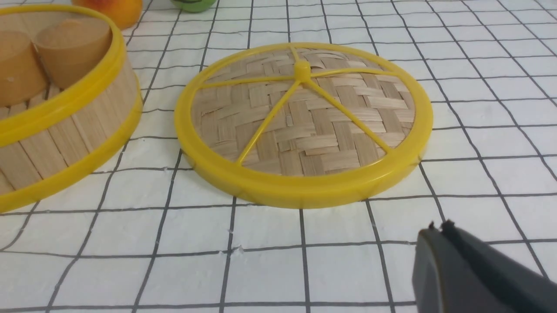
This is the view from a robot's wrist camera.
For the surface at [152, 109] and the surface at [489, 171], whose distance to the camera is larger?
the surface at [152, 109]
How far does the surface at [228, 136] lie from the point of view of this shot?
0.319 meters
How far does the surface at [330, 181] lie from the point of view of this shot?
0.285 meters
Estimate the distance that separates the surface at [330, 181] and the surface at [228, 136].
0.092 meters
